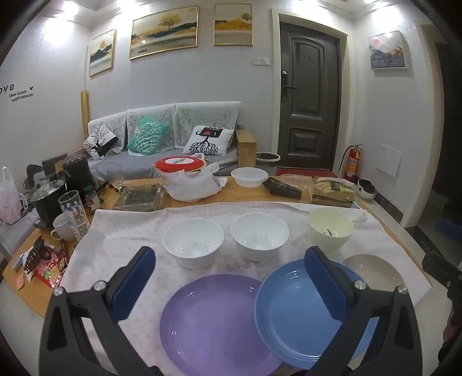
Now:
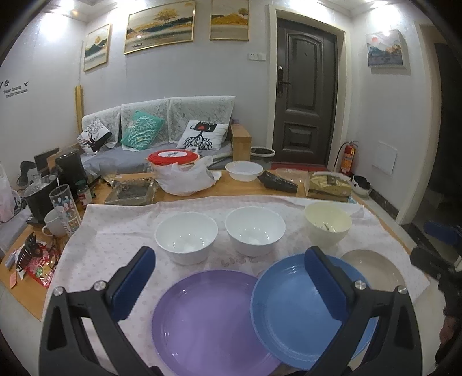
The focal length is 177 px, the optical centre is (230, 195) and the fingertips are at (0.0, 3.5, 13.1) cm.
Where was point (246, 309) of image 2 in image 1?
[250, 311]
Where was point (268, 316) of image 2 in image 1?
[271, 317]
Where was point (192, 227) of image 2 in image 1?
[199, 233]
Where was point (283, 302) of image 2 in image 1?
[286, 305]
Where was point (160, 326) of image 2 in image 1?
[168, 327]
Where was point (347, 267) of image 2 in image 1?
[348, 271]
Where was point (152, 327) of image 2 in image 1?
[160, 328]
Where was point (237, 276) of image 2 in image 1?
[242, 280]
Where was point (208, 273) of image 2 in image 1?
[214, 277]
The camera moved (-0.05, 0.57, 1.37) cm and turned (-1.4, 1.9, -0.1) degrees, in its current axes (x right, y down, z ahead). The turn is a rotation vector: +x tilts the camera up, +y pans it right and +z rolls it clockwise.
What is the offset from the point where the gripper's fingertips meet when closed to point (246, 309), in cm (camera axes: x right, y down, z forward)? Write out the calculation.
Same point in image 1: (250, 311)
Lens distortion: too large to triangulate
Depth by eye ≈ 23.5 cm
Right of the camera ≈ 2.6 cm
Down from the camera ≈ 17.8 cm
From the fingertips = (right, down, depth) - fingertips = (2.6, 17.8, 23.5) - (0.0, 3.5, 13.1) = (2.6, 14.3, 10.4) cm
If I closed now, would that point be between the fingertips? no
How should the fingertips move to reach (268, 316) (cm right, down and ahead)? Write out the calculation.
Same point in image 1: (271, 317)
Lens distortion: too large to triangulate
Depth by eye ≈ 20.7 cm
Right of the camera ≈ 5.6 cm
Down from the camera ≈ 17.3 cm
From the fingertips = (right, down, depth) - fingertips = (5.6, 17.3, 20.7) - (0.0, 3.5, 13.1) = (5.6, 13.8, 7.6) cm
If I closed now, would that point be between the fingertips? no
